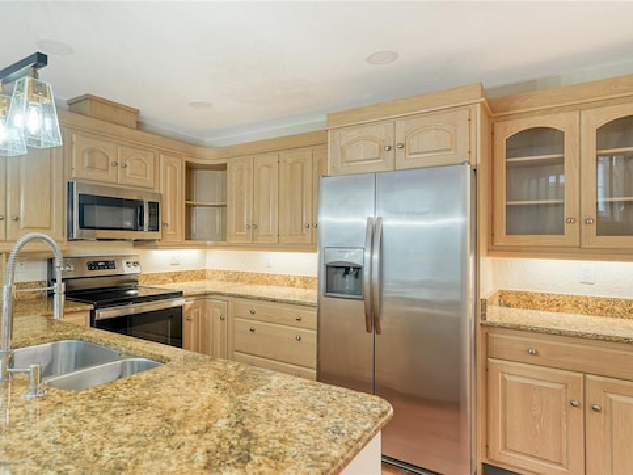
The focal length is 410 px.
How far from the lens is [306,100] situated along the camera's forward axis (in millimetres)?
3190

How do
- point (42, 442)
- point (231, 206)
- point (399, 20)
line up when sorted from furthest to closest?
point (231, 206), point (399, 20), point (42, 442)

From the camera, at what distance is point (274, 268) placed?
3962 mm

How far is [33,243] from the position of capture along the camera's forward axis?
261cm

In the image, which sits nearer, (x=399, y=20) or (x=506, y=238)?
(x=399, y=20)

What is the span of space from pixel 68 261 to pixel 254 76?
1.98m

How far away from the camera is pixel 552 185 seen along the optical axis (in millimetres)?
2619

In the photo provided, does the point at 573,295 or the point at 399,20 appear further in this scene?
the point at 573,295

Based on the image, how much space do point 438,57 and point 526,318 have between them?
1.64 m

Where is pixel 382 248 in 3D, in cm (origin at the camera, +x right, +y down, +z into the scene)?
(39, 7, 253)

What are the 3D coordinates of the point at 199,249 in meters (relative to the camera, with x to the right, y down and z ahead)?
(-1.25, 0.13, 4.25)

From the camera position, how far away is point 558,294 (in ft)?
9.30

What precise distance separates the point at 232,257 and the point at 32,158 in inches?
82.3

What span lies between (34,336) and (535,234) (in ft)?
9.14

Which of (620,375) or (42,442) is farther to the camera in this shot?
(620,375)

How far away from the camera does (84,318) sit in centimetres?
258

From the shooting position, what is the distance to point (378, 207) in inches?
101

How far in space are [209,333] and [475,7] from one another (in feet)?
9.79

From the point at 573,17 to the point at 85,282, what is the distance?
139 inches

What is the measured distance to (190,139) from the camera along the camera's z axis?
4153 millimetres

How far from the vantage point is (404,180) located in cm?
249

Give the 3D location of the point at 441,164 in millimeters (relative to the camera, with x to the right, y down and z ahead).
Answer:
(734, -435, 2519)

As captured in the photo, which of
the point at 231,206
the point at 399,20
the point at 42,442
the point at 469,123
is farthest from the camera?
the point at 231,206
